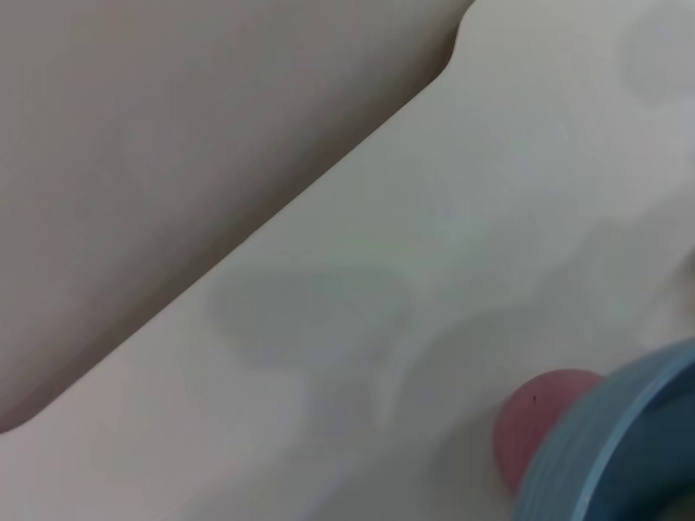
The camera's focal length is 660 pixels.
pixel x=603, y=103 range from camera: 39.0 cm
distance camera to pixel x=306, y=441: 32.4 cm
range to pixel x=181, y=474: 32.2 cm
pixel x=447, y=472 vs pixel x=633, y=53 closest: Pixel x=447, y=472
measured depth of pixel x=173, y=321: 35.6 cm
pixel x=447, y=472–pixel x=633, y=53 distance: 27.4 cm
